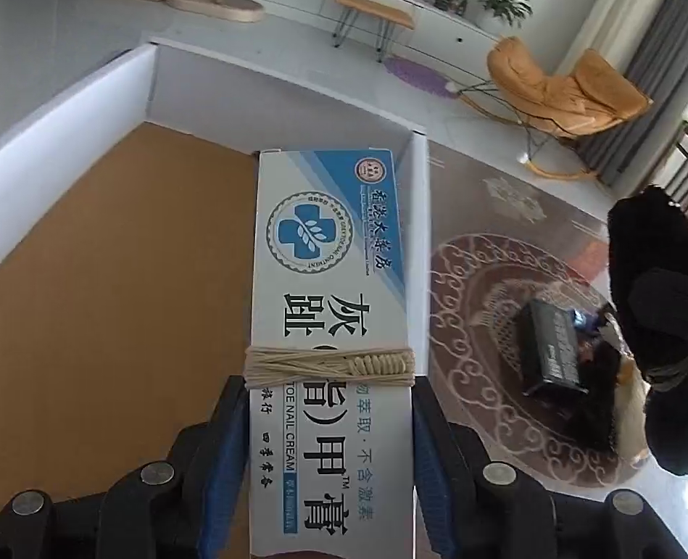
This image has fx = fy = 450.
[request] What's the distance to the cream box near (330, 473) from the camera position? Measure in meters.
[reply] 0.100 meters
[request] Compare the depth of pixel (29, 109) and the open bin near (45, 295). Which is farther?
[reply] pixel (29, 109)
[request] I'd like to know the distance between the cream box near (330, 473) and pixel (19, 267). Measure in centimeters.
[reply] 32.0 centimeters
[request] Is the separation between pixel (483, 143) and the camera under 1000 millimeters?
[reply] no
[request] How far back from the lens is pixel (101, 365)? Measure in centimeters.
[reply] 26.9 centimeters
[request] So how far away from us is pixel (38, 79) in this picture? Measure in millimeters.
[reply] 1416 millimeters
